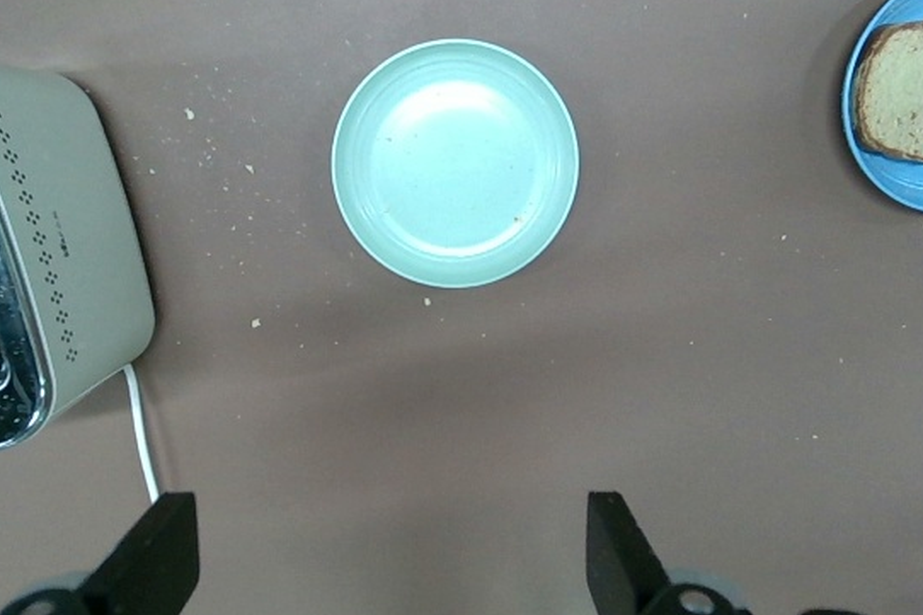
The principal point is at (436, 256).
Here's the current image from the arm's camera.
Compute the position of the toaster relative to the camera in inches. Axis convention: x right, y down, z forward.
(-9.9, 0.9, 15.5)
